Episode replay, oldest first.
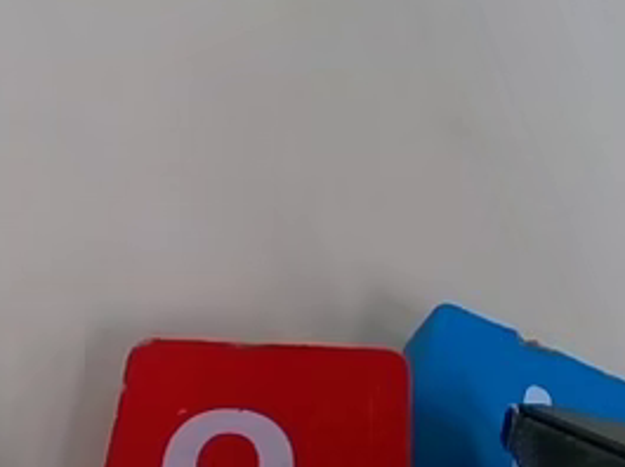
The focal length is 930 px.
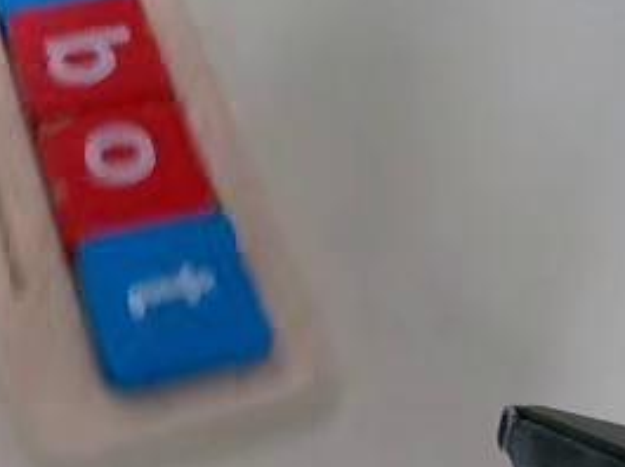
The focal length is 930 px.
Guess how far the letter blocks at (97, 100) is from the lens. 0.205 metres
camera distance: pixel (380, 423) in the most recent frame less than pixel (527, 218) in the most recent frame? yes
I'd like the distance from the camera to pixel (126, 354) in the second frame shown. 0.171 metres
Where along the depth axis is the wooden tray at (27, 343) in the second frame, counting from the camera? 0.179 metres
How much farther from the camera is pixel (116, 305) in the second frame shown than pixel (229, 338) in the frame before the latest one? 0.057 metres
